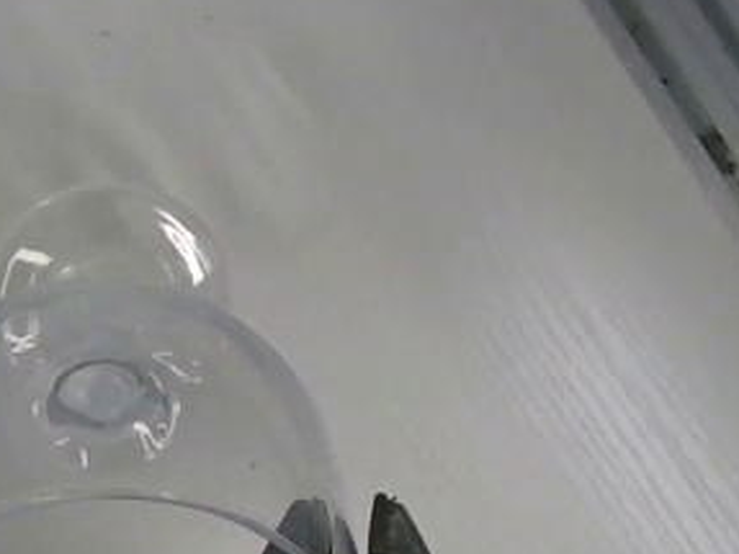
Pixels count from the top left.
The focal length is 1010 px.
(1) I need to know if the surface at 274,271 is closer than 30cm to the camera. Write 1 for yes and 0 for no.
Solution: 0
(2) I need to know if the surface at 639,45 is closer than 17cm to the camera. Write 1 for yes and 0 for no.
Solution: 0
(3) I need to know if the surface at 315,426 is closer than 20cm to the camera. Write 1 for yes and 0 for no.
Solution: 0
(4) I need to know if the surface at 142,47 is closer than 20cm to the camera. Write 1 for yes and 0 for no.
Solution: 0
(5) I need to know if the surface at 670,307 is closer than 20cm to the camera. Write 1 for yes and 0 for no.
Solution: 0
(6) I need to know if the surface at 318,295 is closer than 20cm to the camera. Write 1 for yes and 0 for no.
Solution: 0
